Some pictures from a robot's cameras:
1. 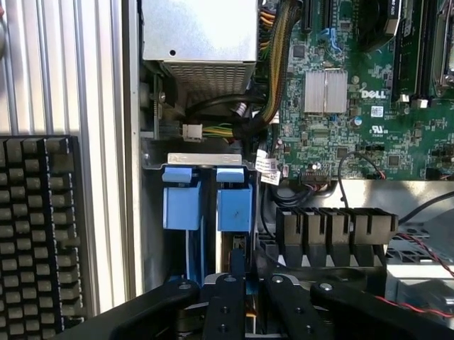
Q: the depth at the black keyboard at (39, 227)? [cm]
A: The depth is 30.1 cm.
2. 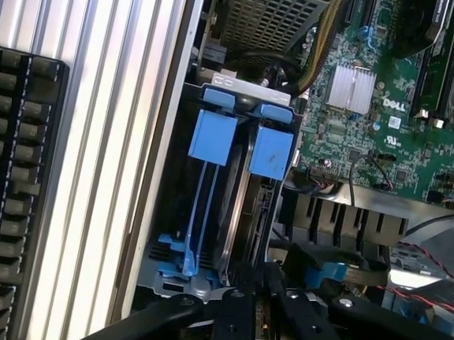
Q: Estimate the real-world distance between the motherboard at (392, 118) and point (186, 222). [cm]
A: Best guess: 25.4 cm.
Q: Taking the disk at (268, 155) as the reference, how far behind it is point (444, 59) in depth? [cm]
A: About 13.0 cm.
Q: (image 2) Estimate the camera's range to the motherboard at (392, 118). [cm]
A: Roughly 32.6 cm.
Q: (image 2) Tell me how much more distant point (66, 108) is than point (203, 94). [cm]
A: 14.7 cm behind.
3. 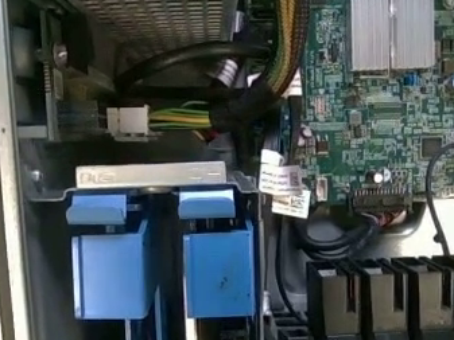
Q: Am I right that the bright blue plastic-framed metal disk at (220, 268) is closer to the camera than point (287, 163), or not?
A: Yes.
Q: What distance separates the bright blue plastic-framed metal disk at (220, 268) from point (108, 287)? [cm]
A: ~3.4 cm
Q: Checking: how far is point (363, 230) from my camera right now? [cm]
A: 29.6 cm or so.
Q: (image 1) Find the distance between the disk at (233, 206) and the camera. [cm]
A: It's roughly 17.1 cm from the lens.
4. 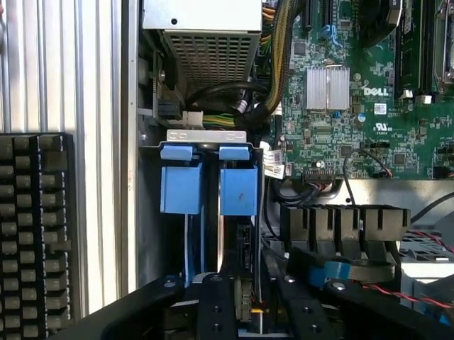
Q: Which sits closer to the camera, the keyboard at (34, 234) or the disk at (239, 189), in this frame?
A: Looks like the disk.
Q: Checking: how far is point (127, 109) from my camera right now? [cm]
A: Roughly 14.3 cm from the viewpoint.
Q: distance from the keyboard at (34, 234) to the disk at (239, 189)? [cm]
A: Straight line: 24.5 cm.
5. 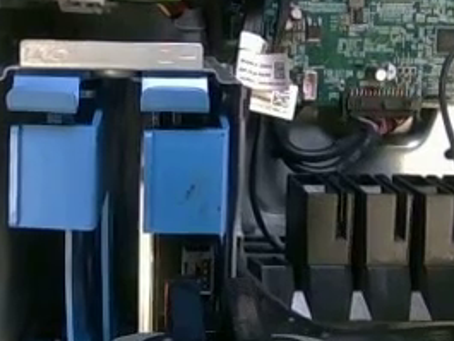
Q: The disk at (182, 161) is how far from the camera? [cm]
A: Its depth is about 16.7 cm.
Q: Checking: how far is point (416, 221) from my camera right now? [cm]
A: It's 24.7 cm away.
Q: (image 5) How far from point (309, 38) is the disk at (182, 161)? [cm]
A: Around 15.2 cm.
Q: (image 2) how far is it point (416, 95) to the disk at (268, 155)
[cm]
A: Roughly 24.7 cm in a straight line.
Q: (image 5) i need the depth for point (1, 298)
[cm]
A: It's roughly 20.0 cm from the lens.
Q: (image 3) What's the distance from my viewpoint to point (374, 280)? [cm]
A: 22.5 cm, roughly.
